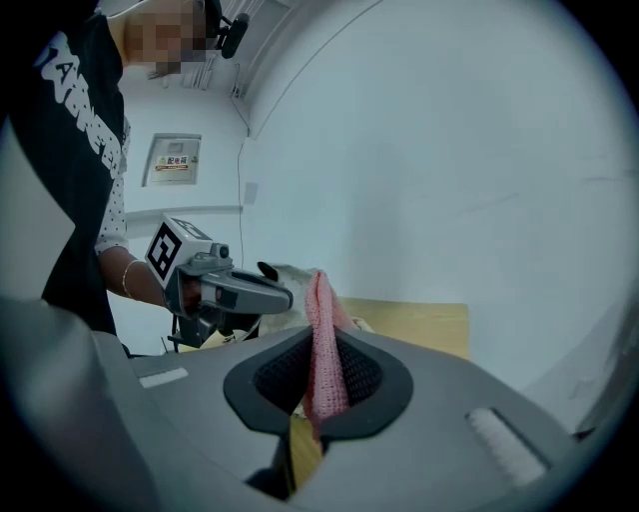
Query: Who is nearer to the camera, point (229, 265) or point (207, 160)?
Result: Point (229, 265).
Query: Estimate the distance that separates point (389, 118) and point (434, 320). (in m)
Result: Roughly 0.602 metres.
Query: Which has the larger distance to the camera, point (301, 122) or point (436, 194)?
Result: Point (301, 122).
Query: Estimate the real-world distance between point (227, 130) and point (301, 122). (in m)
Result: Roughly 1.076 metres.
